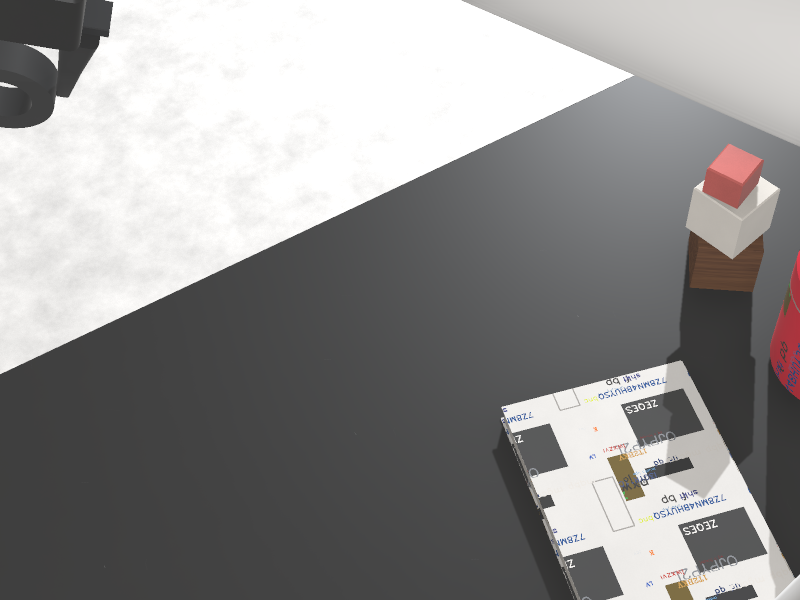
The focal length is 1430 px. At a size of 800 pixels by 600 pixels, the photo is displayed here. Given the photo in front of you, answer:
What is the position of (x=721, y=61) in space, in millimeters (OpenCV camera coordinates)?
(65, -48, 289)

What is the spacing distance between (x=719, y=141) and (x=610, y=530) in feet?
1.181

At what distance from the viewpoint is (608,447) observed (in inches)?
35.55

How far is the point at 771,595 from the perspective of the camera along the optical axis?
0.838 m

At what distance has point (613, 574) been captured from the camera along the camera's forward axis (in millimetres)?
848

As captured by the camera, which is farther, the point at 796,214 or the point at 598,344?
the point at 796,214

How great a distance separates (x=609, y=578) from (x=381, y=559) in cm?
13.8

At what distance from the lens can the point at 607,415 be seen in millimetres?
918

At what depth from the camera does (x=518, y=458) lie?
91.4cm

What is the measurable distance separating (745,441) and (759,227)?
0.146 meters

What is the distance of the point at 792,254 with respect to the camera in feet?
3.335

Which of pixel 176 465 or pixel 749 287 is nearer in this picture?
pixel 176 465

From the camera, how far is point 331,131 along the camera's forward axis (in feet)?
7.082

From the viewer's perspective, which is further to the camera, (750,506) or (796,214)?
(796,214)

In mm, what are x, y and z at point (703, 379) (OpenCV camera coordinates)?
(202, 53, 951)

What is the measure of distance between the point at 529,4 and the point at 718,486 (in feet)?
1.984

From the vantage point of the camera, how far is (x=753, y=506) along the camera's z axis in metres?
0.875
